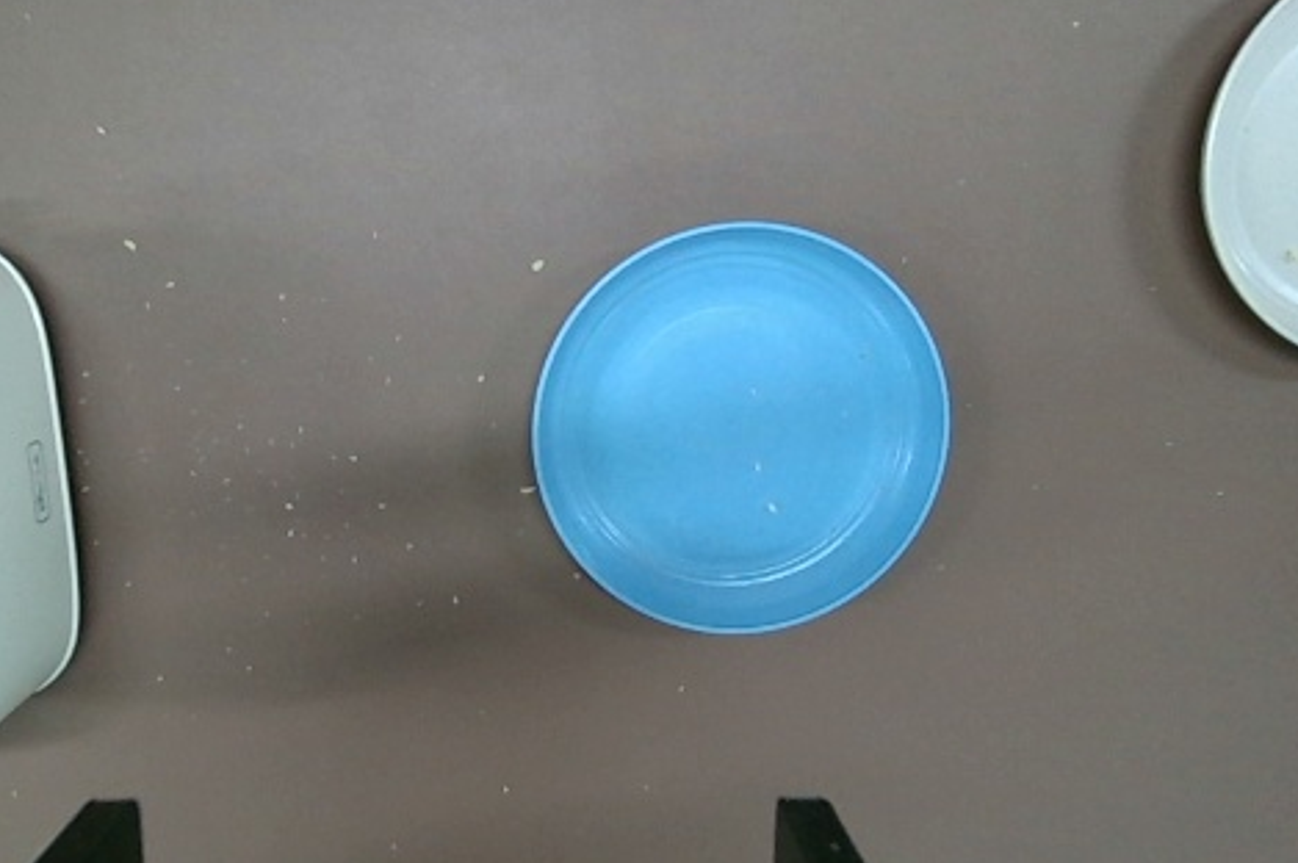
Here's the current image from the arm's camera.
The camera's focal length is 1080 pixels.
Prompt: The blue plate at 745,405 less wide than 50 centimeters?
A. No B. Yes
Response: B

